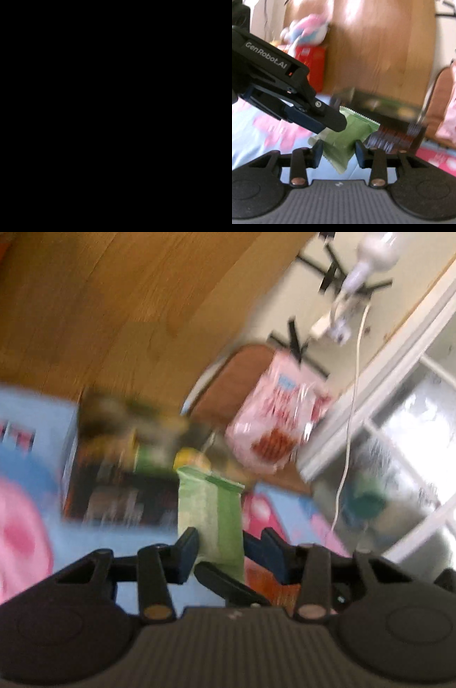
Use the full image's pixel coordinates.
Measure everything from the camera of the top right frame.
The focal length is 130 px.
depth to the wooden panel at (377, 48) - 447 mm.
depth to the dark snack box at (388, 123) - 238 mm.
depth to point (412, 159) - 76 mm.
depth to point (390, 104) - 344 mm.
depth to point (363, 201) - 44 mm.
depth to point (337, 66) - 563 mm.
point (322, 5) distance from lens - 487 mm.
distance from camera to point (420, 52) - 366 mm.
